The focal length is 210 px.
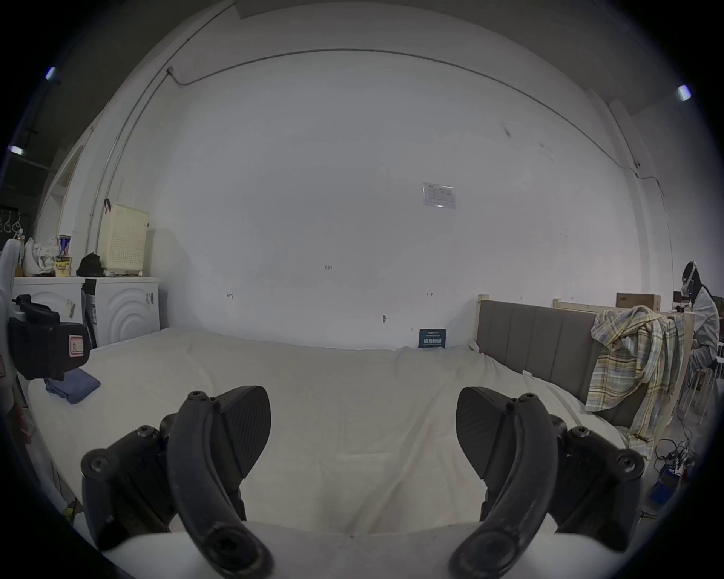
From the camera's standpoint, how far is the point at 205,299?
1.21m

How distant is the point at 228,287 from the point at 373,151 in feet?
4.27

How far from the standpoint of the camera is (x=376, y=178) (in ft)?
4.05

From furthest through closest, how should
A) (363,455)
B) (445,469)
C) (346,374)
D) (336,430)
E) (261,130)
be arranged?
1. (261,130)
2. (346,374)
3. (336,430)
4. (363,455)
5. (445,469)

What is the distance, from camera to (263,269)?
122.1 centimetres

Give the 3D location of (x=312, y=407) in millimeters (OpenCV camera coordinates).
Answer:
(-142, 337, 544)

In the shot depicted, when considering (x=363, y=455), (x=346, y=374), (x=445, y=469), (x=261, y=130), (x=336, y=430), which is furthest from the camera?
(x=261, y=130)

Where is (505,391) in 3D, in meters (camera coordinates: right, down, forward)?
(0.495, 0.349, 0.576)

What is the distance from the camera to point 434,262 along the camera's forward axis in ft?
4.11

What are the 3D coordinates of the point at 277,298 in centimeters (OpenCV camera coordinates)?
(-50.4, 5.5, 122.4)

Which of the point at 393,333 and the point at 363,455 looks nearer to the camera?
the point at 363,455

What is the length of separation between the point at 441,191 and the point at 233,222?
138.0cm

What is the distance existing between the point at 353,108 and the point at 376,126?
0.827 ft

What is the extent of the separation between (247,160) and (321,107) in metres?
0.67

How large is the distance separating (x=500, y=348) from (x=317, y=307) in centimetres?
102.6

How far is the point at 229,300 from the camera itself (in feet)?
3.99

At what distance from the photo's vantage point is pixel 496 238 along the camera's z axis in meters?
1.27

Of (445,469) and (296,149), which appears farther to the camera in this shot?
(296,149)

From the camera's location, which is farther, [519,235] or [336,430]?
[519,235]

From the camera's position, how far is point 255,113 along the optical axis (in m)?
1.19

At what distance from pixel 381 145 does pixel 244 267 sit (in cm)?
120.1

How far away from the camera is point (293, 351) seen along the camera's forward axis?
1012mm

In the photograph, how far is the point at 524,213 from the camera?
127.2cm
